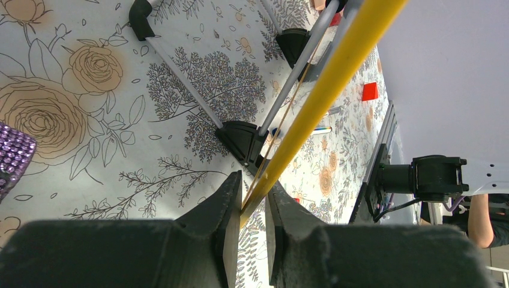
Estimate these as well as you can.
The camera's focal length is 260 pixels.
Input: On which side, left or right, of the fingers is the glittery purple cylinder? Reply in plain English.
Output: Easy: left.
